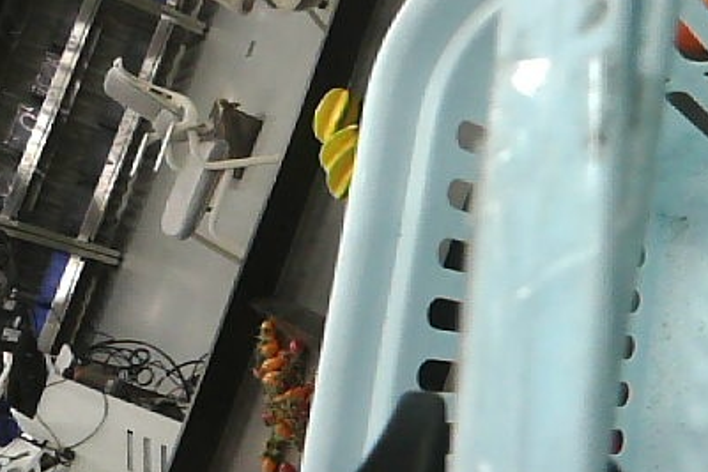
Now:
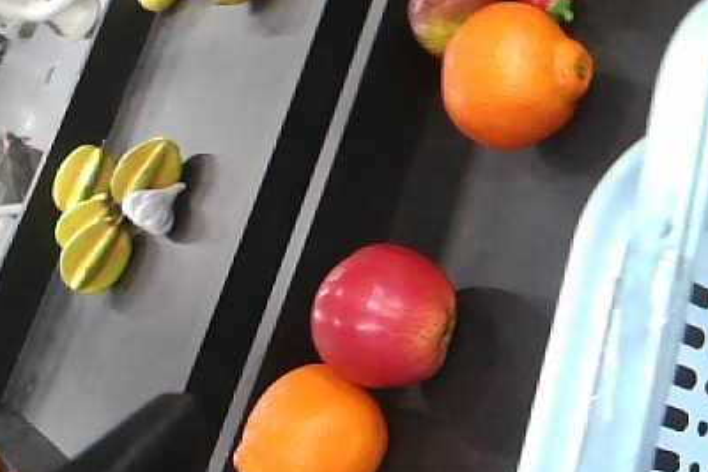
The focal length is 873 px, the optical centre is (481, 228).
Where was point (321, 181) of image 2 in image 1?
hidden
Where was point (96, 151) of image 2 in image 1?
[344, 92]
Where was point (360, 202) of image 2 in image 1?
hidden
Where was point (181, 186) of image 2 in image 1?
hidden
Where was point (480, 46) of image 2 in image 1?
out of view
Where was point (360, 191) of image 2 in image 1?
hidden
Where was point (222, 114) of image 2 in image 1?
hidden
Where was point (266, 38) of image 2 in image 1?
out of view
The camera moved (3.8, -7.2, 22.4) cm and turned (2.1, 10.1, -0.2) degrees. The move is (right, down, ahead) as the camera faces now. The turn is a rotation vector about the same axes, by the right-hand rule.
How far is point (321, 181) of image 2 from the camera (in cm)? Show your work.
In image 1: hidden, so can't triangulate
Depth by eye: about 66.2 cm
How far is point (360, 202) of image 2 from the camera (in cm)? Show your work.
In image 1: hidden, so can't triangulate
Depth by eye: about 67.9 cm
